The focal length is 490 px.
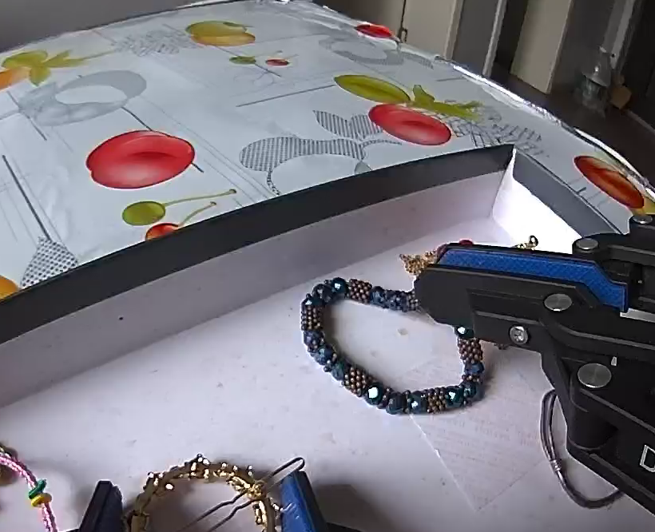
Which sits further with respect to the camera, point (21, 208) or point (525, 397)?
point (21, 208)

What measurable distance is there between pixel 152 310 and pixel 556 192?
174mm

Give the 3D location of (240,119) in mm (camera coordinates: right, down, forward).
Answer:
(-47, -87, 277)

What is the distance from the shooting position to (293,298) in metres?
0.17

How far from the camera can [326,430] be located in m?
0.14

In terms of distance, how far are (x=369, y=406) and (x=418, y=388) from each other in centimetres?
1.9

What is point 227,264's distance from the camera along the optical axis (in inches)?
5.95

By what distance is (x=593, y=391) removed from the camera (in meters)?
0.08

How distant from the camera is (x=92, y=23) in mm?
1094

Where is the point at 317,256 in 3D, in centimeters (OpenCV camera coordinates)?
(-0.3, -0.4, 17.5)

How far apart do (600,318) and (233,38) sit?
386mm

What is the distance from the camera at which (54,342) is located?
0.12 m

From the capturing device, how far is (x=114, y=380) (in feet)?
0.45

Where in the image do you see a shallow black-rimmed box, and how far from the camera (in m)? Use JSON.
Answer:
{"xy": [123, 291], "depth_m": 0.131}

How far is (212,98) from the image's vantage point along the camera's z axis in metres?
0.29

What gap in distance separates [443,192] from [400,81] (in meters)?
0.20

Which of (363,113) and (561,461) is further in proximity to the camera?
(363,113)
